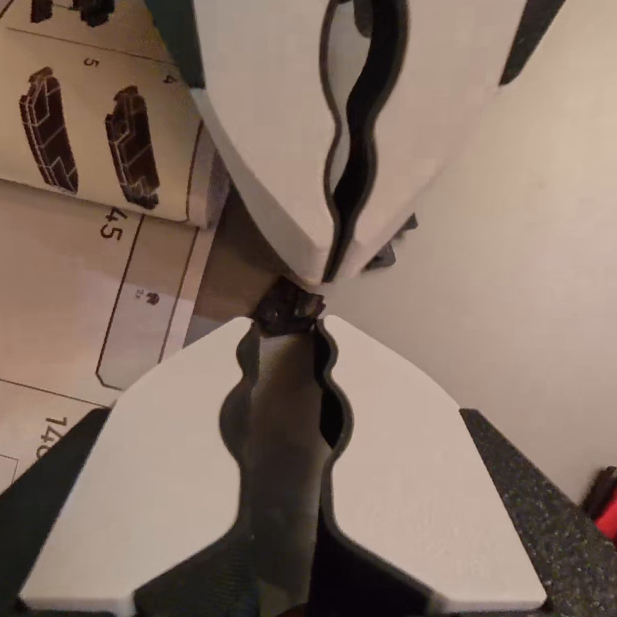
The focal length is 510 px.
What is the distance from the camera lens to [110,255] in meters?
0.148

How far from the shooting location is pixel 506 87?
0.539ft

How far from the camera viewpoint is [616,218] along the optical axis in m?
0.156

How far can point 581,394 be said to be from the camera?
0.145 metres

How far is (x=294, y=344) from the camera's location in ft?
0.480

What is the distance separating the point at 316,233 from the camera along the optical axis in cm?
11.4

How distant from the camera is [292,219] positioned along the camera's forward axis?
11.1 cm

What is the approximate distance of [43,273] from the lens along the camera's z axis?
5.76 inches
